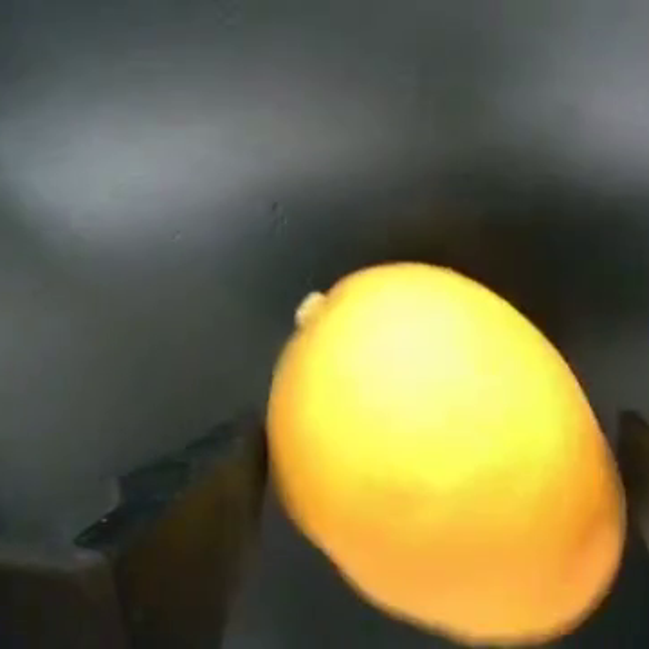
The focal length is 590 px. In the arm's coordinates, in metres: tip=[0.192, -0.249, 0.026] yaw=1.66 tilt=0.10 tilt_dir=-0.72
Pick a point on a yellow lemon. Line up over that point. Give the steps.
Yellow lemon: pixel (446, 475)
Where the gripper would land: (446, 432)
Offset right in the image ≈ 0.000 m
Offset up in the image ≈ 0.006 m (as if seen from straight overhead; perspective puts the point's pixel below the landing spot)
Image right, in the arm's axes = (cos(yaw), sin(yaw)) = (cos(1.66), sin(1.66)) = (-0.089, 0.996)
Image up, in the arm's axes = (-sin(yaw), cos(yaw)) = (-0.996, -0.089)
Move = offset right × image right + offset up × image up = 0.000 × (-0.089, 0.996) + 0.006 × (-0.996, -0.089) = (-0.006, -0.001) m
Target = tip + move = (0.192, -0.249) + (-0.006, -0.001) = (0.186, -0.250) m
Distance to move = √((-0.006)² + (-0.001)²) = 0.006 m
Lined up to begin with (within 0.02 m)? 0.006 < 0.02, so yes
